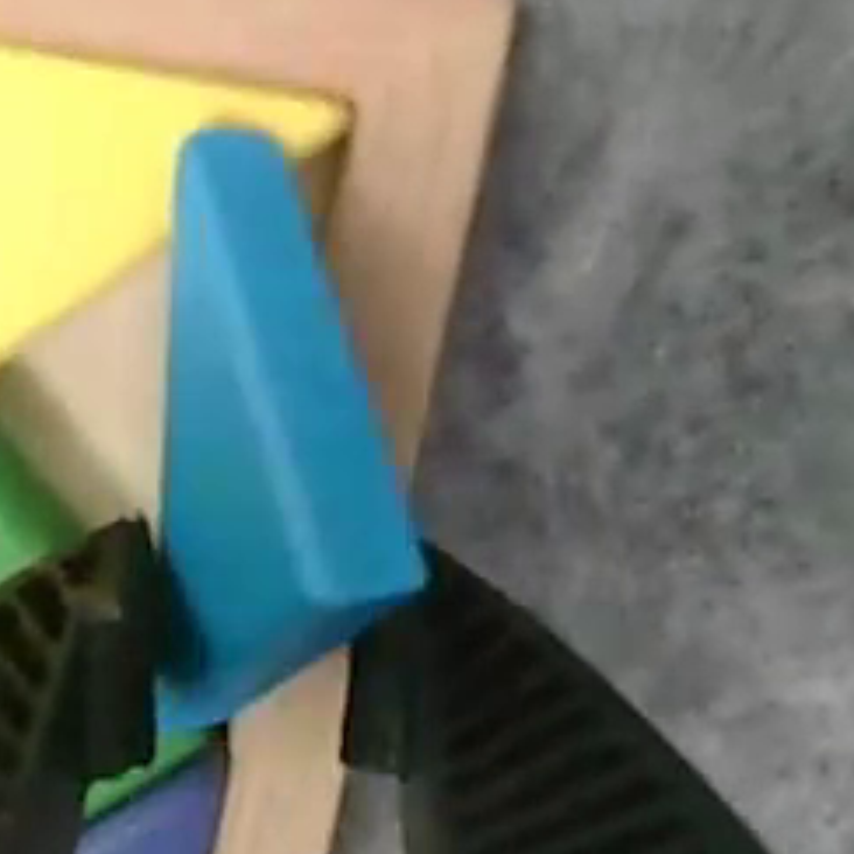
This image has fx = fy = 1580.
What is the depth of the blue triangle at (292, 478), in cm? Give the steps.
True span ≈ 3.4 cm
Opposite edges: (292, 166), (292, 673)
Span in pixels = 673 − 166 = 507 px
Depth = focal length × true span / span in pixels = 1580 × 3.4 / 507 = 10.6 cm
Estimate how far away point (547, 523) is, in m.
0.132
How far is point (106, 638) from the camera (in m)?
0.110
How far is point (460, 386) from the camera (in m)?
0.129
